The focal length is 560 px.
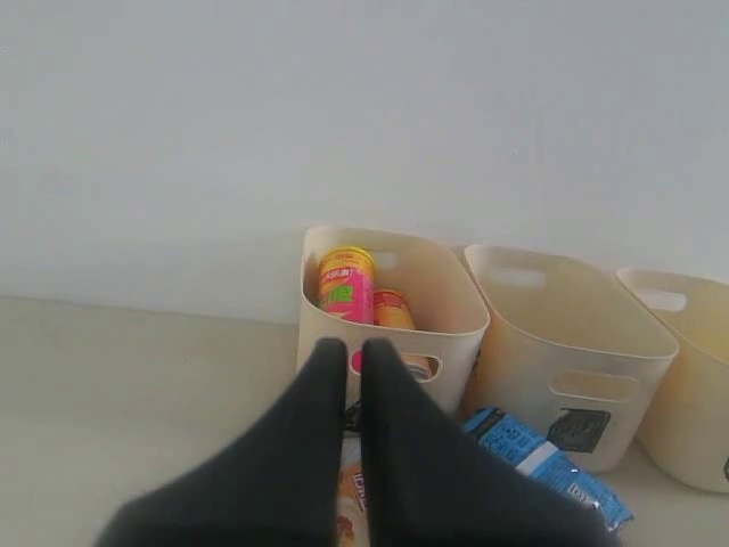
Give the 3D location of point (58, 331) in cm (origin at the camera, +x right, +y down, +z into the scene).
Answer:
(-34.1, 9.3, 63.7)

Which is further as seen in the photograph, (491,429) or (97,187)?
(97,187)

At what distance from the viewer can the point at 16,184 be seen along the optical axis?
645mm

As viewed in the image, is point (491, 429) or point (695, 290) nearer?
point (491, 429)

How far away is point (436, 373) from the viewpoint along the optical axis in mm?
497

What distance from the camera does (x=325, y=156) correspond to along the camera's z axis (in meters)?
0.650

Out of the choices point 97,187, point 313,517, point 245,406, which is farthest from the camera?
point 97,187

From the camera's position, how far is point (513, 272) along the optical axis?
0.733 meters

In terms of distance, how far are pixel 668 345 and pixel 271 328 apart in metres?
0.444

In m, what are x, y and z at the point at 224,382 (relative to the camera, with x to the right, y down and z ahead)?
(-0.146, 0.142, 0.597)

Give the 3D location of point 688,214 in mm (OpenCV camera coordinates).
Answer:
(403, -42, 700)

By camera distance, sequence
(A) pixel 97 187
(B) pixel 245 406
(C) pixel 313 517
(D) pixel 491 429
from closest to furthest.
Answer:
(C) pixel 313 517, (D) pixel 491 429, (B) pixel 245 406, (A) pixel 97 187

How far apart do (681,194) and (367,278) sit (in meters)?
0.397

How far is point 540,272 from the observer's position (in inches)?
28.80

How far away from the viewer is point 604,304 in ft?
2.171

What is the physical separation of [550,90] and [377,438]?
24.22 inches

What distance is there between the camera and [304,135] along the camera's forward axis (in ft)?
2.093

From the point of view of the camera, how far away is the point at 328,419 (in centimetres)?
8.1

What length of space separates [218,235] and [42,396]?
0.250 metres

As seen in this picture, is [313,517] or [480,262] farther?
[480,262]

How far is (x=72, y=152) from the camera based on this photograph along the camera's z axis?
0.635 metres

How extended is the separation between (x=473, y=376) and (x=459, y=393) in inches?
1.94

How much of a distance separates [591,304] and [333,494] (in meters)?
0.676
